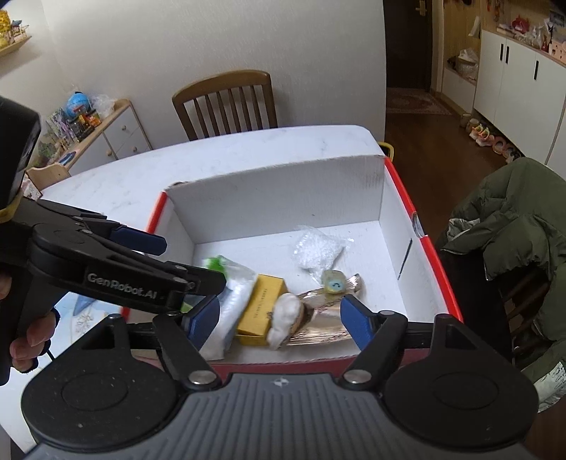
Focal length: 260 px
Let me know the depth of the chair at pixel (226,103). In cm, please. Number only. Answer: 108.9
closest to cam between the surface at (161,247) and the surface at (381,94)? Answer: surface at (161,247)
What's the length of the vector from the surface at (402,145) to the chair at pixel (226,103), in cm? Number only. Answer: 131.6
Between the surface at (161,247) and the surface at (287,195), how far is it, in cm? Number only. Answer: 16.6
depth check: the surface at (171,44) beyond the surface at (287,195)? (yes/no) Answer: Yes
Check if the surface at (402,145) is closer to camera than the surface at (362,456). (yes/no) Answer: No
Report the depth value at the surface at (342,219). In cm, please. Number only. Answer: 35.4
